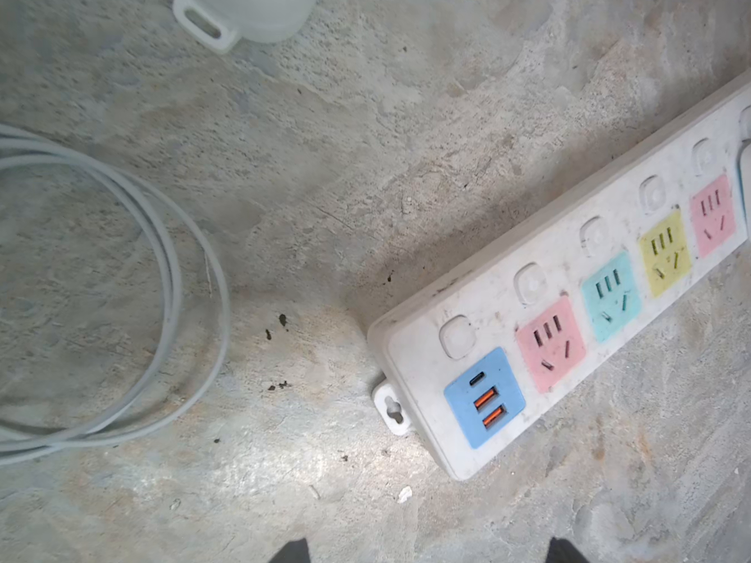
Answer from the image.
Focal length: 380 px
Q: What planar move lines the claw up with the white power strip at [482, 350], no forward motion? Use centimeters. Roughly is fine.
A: right 2 centimetres, up 1 centimetre
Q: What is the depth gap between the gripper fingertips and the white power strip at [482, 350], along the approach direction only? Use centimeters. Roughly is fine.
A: around 8 centimetres
